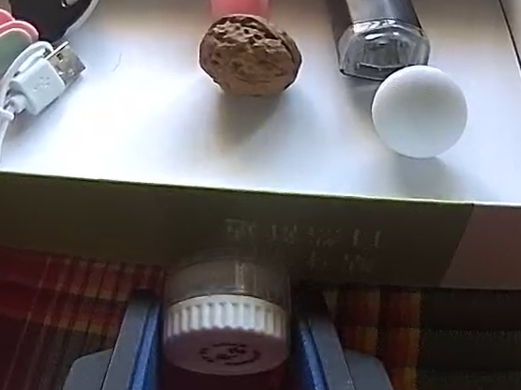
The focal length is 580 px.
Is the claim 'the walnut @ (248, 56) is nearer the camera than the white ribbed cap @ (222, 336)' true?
no

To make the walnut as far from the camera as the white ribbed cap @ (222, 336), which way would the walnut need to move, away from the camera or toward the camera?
toward the camera

